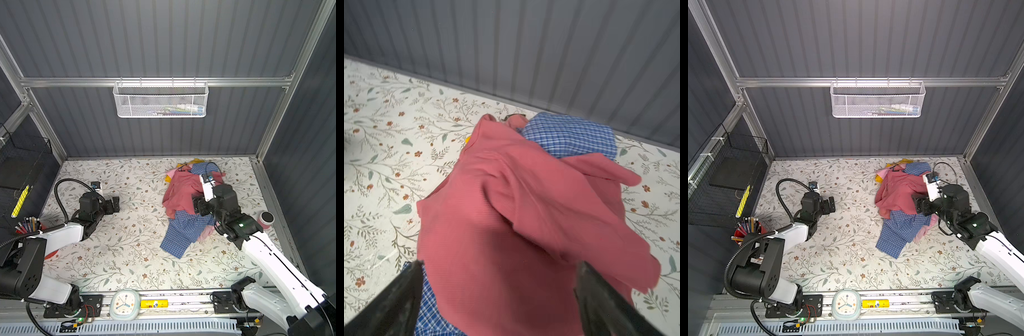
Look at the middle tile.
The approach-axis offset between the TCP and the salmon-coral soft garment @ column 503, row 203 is 7 cm.
